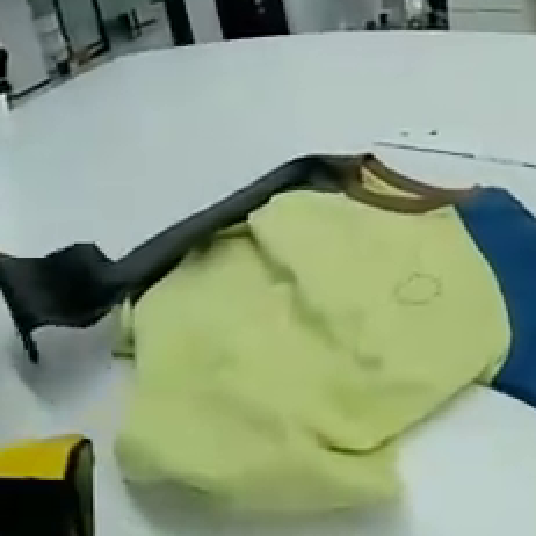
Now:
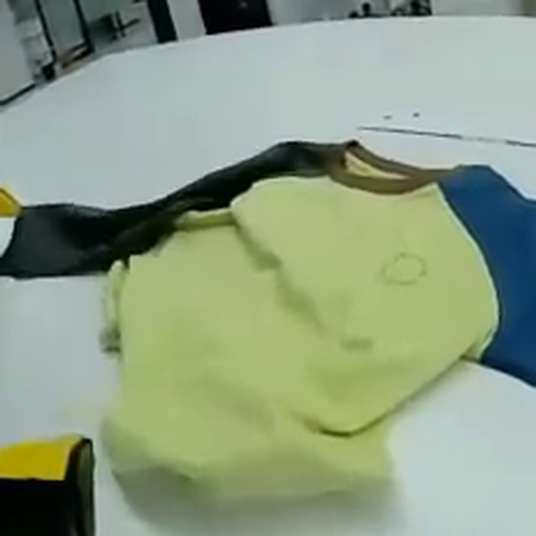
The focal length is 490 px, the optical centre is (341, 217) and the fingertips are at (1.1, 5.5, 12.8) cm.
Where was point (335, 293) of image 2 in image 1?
[349, 310]
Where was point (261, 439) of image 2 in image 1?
[273, 454]
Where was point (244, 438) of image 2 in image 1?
[256, 452]
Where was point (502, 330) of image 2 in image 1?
[513, 355]
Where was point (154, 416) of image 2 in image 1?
[167, 427]
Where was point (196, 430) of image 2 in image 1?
[209, 442]
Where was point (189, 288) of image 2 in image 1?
[204, 299]
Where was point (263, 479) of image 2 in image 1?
[274, 493]
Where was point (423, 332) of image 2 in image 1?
[436, 354]
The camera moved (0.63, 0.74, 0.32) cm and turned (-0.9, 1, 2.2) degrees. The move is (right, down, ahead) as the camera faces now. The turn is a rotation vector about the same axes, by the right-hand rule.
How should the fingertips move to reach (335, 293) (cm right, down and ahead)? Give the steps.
Same point in image 1: (349, 310)
Lens distortion: small
Corrected for the turn = (349, 310) rotated by (0.9, -1, -2.2) degrees = (344, 302)
Disparity in x = 344 - 335 = 9 px, too small to triangulate
Depth by eye ≈ 32.5 cm
Right of the camera = (x - centre x) * depth / focal length = (335 - 341) * 32.5 / 490 = -0.4 cm
Down from the camera = (y - centre y) * depth / focal length = (293 - 217) * 32.5 / 490 = 5.0 cm
From the fingertips = (right, down, depth) - fingertips = (-0.4, 5.0, 32.5) - (1.1, 5.5, 12.8) = (-1.5, -0.5, 19.7) cm
Between the fingers? no
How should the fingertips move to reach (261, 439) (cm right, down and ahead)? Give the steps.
Same point in image 1: (273, 454)
Lens distortion: too large to triangulate
Depth by eye ≈ 19.3 cm
Right of the camera ≈ -3.4 cm
Down from the camera ≈ 9.5 cm
From the fingertips = (right, down, depth) - fingertips = (-3.4, 9.5, 19.3) - (1.1, 5.5, 12.8) = (-4.5, 4.0, 6.5) cm
Between the fingers? no
